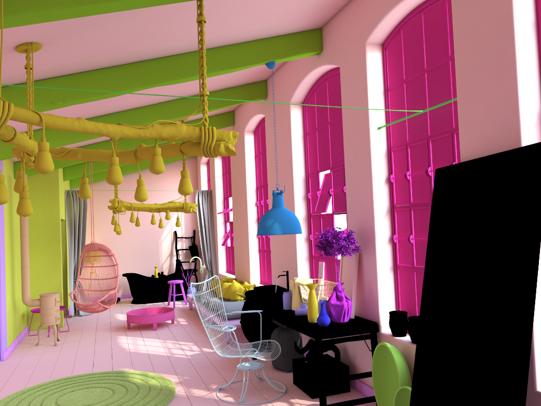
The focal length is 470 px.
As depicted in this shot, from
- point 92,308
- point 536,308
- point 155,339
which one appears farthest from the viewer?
point 92,308

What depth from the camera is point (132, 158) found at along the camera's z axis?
141 inches

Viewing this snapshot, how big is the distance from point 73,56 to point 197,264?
949 cm

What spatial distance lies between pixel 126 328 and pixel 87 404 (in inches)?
156

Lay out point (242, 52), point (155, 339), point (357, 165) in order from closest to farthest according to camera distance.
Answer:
point (357, 165), point (242, 52), point (155, 339)

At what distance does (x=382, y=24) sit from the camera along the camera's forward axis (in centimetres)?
446

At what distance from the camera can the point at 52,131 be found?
642cm

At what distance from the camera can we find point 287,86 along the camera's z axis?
6.69m

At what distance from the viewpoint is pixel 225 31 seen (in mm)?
4743

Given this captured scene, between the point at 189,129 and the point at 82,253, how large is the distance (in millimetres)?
6839

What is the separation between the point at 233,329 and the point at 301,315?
0.84 meters

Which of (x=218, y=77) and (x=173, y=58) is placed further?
(x=218, y=77)

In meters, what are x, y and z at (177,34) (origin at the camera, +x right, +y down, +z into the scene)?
(-0.88, -1.64, 4.42)

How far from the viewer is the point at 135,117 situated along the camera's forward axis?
6796 mm

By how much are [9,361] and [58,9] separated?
19.1 ft

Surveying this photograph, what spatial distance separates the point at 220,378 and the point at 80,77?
369cm

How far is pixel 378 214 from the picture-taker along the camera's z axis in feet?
15.3

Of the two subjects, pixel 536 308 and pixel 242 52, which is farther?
pixel 242 52

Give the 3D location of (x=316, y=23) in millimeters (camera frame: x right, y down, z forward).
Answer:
(530, -2118, 5370)

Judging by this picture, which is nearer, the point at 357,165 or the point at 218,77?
the point at 357,165

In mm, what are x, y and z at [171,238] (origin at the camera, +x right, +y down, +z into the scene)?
(-2744, 842, 13047)

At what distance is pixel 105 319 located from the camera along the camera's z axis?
9738mm

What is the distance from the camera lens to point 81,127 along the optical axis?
2695 millimetres
